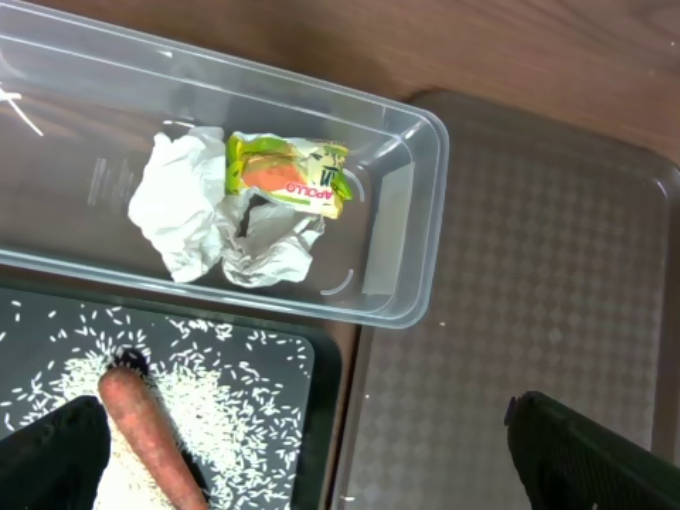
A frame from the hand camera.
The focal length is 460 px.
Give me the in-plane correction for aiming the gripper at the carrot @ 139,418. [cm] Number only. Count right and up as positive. -10.6, -15.0
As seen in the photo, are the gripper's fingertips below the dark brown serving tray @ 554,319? yes
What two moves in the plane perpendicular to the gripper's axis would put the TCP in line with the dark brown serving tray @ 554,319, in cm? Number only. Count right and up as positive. +21.4, -14.9
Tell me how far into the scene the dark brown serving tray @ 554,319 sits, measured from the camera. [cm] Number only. 39.2
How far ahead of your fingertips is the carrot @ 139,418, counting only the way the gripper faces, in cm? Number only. 14.7
